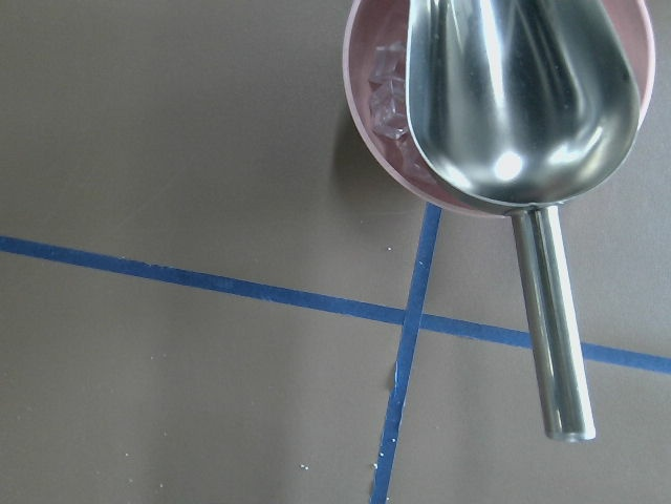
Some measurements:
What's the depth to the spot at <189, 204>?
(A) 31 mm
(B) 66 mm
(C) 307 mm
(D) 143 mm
C
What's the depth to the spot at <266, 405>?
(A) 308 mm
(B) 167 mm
A
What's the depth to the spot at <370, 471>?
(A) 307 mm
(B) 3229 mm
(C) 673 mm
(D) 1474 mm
A
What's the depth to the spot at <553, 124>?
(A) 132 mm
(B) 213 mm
B
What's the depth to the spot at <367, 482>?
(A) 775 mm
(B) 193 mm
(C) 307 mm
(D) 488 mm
C
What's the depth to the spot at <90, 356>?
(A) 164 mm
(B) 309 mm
B
